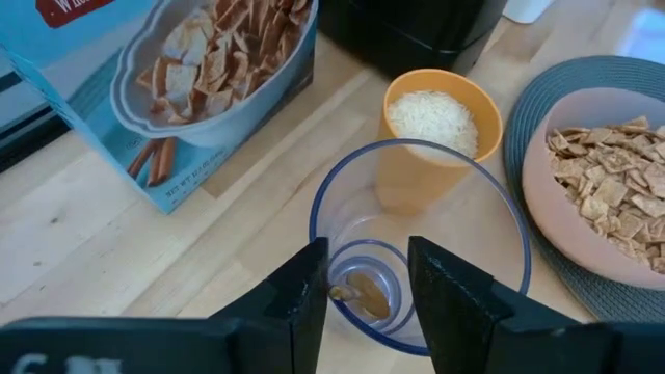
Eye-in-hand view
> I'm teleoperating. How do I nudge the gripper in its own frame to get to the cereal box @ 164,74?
left 10.2 centimetres, up 5.3 centimetres and forward 9.3 centimetres
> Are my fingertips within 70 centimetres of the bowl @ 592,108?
yes
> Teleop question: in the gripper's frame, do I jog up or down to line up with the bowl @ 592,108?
up
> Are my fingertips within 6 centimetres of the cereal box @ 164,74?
no
